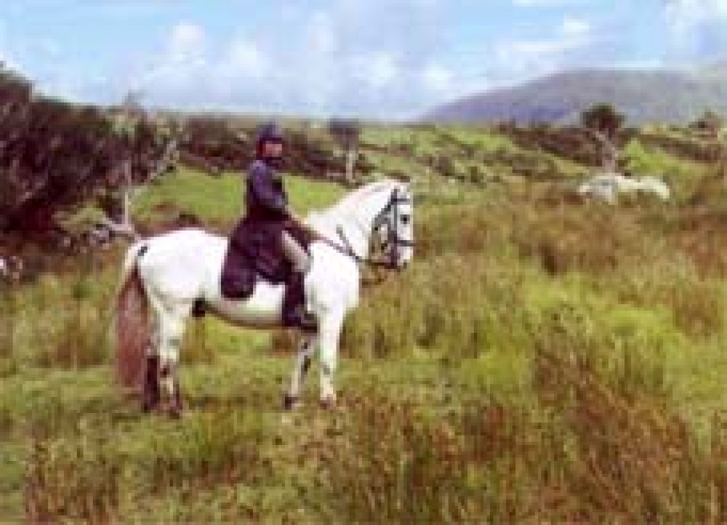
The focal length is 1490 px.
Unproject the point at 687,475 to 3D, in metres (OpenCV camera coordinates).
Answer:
(1.52, 1.00, 6.98)

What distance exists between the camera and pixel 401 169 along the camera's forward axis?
1636 inches

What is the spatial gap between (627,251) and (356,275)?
8.62 metres

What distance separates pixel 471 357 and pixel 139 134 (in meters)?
20.3

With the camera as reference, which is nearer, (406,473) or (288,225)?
(406,473)

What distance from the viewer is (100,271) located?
22672 millimetres

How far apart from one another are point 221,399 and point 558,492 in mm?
5426

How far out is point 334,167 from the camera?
41188 millimetres

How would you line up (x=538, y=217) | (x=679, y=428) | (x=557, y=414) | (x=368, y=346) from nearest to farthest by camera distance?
(x=679, y=428) → (x=557, y=414) → (x=368, y=346) → (x=538, y=217)

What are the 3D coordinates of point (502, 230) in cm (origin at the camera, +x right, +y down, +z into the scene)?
(212, -48, 2264)

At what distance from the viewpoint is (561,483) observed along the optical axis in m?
7.52

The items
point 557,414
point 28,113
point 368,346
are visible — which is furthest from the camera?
point 28,113

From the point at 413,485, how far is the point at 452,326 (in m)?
7.16

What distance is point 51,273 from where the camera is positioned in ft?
77.4

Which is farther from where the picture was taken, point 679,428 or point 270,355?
point 270,355

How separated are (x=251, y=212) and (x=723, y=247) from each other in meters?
9.94

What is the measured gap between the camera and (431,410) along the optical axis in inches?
447

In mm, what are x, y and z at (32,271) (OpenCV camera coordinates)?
(-5445, 149, 24500)

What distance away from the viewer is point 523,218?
23.5 m

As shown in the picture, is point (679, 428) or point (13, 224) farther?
point (13, 224)

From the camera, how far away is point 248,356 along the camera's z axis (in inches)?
591

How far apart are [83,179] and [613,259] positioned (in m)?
13.0

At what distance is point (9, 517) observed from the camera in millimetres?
8859
